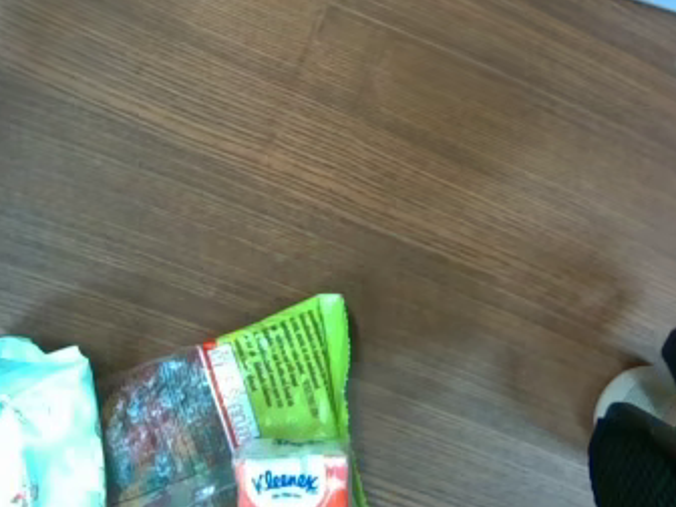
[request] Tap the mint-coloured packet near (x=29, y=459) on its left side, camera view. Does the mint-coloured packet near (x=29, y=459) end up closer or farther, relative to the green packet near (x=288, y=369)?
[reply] closer
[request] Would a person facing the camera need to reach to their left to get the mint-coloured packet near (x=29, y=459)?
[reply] no
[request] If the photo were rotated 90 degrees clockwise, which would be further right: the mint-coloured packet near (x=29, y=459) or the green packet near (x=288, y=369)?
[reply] the green packet
